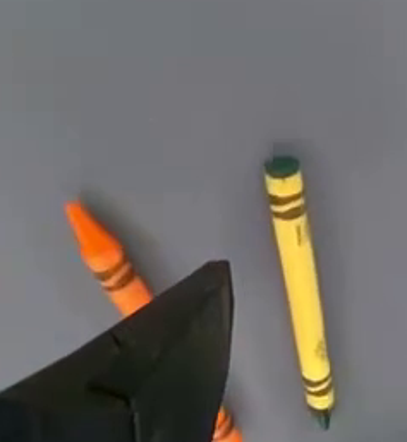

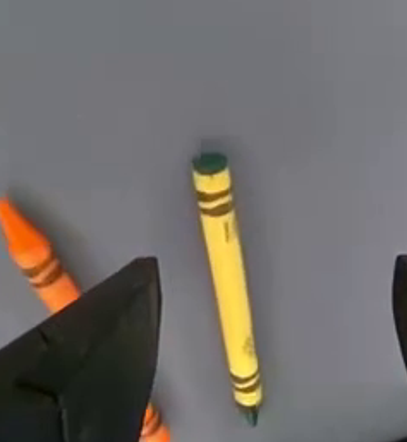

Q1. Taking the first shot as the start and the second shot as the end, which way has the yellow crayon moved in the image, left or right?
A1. left

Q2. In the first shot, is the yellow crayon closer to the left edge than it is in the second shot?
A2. no

